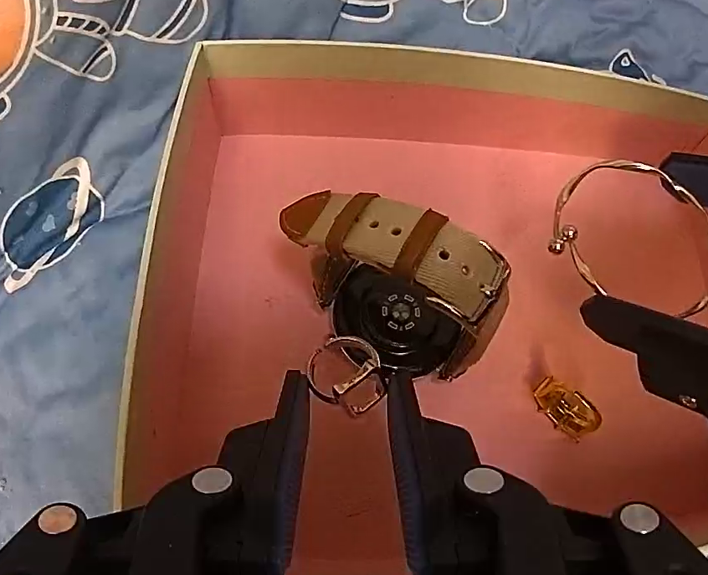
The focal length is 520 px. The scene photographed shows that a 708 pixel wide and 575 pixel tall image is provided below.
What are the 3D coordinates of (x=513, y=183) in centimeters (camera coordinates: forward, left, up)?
(18.6, -6.1, 3.9)

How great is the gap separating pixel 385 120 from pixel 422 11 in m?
0.05

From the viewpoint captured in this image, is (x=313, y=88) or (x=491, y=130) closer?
(x=313, y=88)

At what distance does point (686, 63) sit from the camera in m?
0.22

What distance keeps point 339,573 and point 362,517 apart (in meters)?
0.02

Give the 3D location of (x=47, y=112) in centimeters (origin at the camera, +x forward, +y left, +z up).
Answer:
(13.3, 9.6, 5.3)

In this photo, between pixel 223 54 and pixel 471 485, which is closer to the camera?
pixel 471 485

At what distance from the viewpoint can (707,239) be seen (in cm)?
17.4

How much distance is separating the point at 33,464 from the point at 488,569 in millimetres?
145

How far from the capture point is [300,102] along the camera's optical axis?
167 mm

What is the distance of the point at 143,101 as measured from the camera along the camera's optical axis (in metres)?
0.16

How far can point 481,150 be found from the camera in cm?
18.9

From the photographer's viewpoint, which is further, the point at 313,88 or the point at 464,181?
the point at 464,181

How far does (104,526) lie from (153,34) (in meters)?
0.14

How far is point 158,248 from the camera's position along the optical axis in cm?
12.2

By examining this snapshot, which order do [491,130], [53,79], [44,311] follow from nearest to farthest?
1. [53,79]
2. [44,311]
3. [491,130]

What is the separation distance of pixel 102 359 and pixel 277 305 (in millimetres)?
61

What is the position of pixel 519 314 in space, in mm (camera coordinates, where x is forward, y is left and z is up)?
(168, -56, -10)

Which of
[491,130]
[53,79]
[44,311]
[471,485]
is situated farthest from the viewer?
[491,130]

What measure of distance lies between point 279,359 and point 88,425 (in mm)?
67

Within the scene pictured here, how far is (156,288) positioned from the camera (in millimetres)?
122

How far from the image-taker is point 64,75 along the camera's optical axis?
127 mm

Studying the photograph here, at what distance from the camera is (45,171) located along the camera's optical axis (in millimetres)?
148
